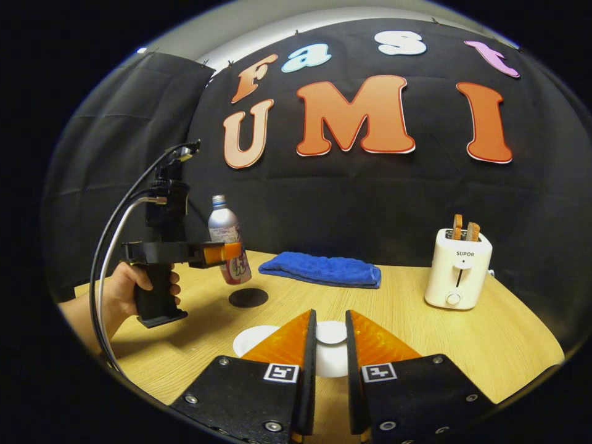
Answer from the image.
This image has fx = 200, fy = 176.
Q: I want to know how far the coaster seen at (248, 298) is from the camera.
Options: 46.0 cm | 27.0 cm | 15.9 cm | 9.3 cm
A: 46.0 cm
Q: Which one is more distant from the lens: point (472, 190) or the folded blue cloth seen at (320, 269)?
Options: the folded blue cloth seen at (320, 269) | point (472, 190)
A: the folded blue cloth seen at (320, 269)
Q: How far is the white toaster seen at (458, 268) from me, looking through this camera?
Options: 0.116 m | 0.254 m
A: 0.254 m
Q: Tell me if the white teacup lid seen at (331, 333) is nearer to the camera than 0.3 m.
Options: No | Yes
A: Yes
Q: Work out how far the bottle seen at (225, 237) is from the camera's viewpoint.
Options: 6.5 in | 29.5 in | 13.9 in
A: 13.9 in
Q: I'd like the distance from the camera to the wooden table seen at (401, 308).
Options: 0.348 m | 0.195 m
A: 0.348 m
